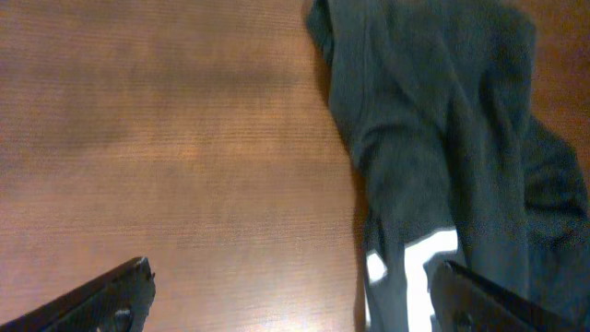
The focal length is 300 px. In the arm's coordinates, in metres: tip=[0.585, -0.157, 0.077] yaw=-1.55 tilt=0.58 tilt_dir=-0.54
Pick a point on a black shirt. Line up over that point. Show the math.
Black shirt: pixel (433, 138)
Going straight down, the gripper lands at: (245, 232)
Error right in the image ≈ 0.126 m
Error up in the image ≈ 0.059 m
Image right, in the arm's axes = (cos(yaw), sin(yaw)) = (cos(-1.55), sin(-1.55)) = (0.021, -1.000)
Image up, in the arm's axes = (-sin(yaw), cos(yaw)) = (1.000, 0.021)
Move = error right × image right + error up × image up = 0.126 × (0.021, -1.000) + 0.059 × (1.000, 0.021) = (0.062, -0.125) m
Target = tip + move = (0.585, -0.157) + (0.062, -0.125) = (0.647, -0.282) m
Length of the move = √(0.062² + (-0.125)²) = 0.140 m
Lined up before the move (within 0.02 m)? 0.140 ≥ 0.02, so no
